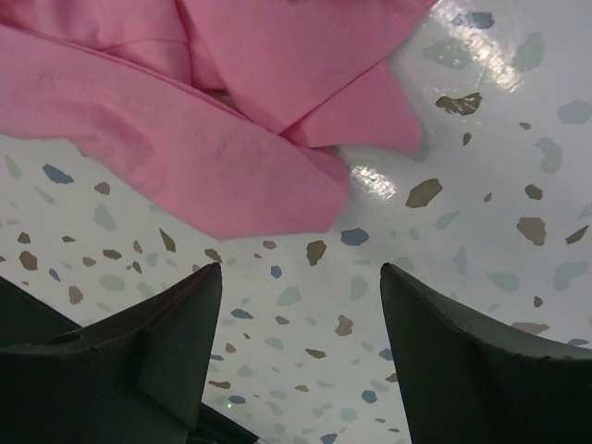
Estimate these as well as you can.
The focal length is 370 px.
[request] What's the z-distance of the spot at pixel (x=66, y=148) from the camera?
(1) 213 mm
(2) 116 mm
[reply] 1
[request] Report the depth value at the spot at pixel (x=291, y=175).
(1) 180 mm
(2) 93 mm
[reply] 1
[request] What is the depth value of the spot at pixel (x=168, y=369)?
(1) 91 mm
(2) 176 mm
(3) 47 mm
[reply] 1
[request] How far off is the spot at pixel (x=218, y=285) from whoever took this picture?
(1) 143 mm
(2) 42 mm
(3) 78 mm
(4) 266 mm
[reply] 1
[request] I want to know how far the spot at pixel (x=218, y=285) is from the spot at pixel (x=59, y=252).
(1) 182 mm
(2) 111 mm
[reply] 1
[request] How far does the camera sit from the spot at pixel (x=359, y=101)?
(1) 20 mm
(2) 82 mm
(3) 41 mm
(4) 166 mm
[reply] 4
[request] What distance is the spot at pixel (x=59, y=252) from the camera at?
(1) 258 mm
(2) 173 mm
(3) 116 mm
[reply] 1
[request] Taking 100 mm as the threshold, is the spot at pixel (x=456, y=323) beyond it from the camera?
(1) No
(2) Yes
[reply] 1
